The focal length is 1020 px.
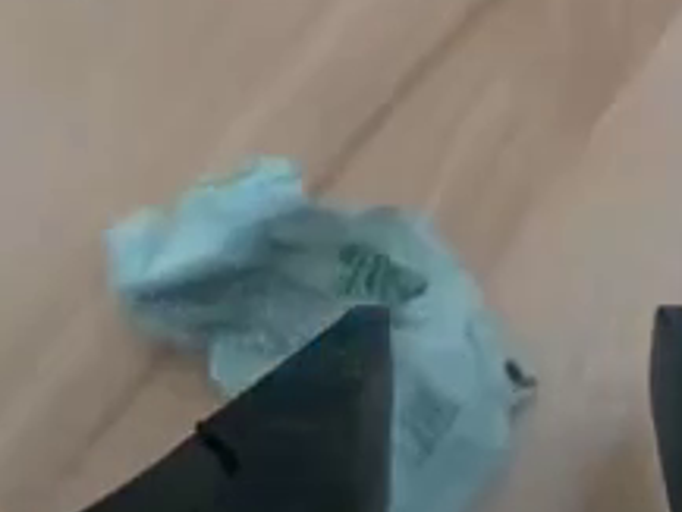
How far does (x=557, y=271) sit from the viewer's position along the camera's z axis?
0.418ft

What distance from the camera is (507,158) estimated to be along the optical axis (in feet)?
0.446

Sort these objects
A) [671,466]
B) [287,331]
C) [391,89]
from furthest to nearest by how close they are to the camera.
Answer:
[391,89] > [287,331] > [671,466]

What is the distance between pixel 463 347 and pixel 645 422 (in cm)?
2.3

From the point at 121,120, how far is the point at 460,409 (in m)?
0.063

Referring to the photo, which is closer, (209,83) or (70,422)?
(70,422)

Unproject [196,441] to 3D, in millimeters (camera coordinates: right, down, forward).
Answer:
(-10, 13, 76)

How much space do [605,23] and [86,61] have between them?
0.076 meters

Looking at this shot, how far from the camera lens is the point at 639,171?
5.28 inches

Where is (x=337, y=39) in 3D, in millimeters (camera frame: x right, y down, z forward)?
(0, -32, 148)

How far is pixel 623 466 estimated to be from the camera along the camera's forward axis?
11.5 centimetres

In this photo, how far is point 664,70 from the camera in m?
0.142

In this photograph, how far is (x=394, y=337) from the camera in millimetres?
120

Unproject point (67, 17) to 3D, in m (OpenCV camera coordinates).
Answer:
(-0.040, -0.035, 0.152)

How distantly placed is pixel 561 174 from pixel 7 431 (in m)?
0.075

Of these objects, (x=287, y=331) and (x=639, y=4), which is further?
(x=639, y=4)

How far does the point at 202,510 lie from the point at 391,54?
0.093m

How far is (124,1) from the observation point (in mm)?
153

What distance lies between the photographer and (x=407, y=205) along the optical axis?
0.133m

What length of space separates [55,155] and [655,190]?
8.1 cm

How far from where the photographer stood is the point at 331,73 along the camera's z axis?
0.474 ft

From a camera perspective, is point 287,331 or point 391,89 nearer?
point 287,331

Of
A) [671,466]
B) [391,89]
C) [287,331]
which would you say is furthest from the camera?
[391,89]
